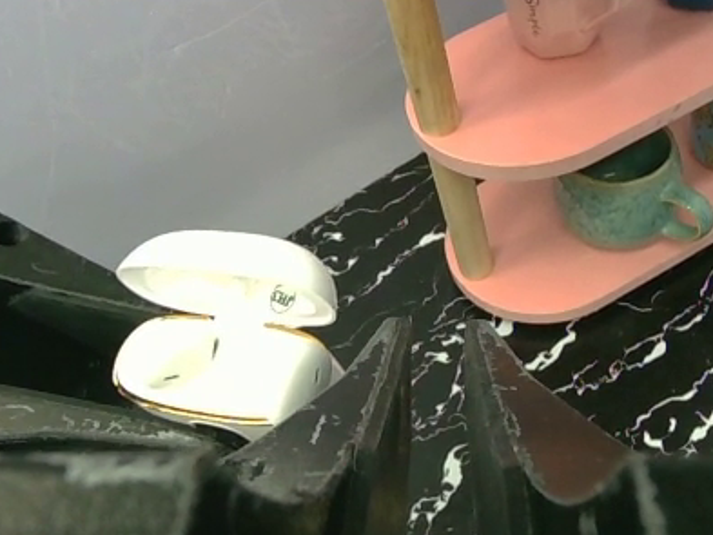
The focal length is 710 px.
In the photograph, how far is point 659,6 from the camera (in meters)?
0.52

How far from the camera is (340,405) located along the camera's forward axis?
98mm

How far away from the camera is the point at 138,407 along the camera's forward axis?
6.94 inches

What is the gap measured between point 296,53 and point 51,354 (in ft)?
1.69

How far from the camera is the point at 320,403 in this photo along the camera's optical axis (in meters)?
0.10

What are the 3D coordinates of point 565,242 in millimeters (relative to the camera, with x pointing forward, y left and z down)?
(609, -183, -22)

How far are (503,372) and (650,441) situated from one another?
1.514ft

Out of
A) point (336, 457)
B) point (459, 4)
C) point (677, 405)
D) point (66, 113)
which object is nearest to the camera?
point (336, 457)

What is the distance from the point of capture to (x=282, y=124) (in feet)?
2.37

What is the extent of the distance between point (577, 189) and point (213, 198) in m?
0.37

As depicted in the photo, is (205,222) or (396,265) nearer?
(396,265)

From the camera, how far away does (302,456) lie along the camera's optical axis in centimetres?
8.1

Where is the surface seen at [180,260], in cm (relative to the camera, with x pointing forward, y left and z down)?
(16.4, 3.9, -0.2)

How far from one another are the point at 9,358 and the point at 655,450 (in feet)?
1.46

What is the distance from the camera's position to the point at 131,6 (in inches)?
23.41

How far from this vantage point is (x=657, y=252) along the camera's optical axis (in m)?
0.57

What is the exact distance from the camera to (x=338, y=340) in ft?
2.14

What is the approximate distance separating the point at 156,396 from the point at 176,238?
1.39 inches

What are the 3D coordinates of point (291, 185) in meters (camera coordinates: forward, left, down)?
(0.771, 0.068, -0.088)

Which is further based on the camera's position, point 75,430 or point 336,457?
point 75,430

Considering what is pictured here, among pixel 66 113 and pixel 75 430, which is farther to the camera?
pixel 66 113

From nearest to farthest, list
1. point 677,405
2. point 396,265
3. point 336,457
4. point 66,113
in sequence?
1. point 336,457
2. point 677,405
3. point 66,113
4. point 396,265

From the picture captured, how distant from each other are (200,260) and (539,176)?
339mm
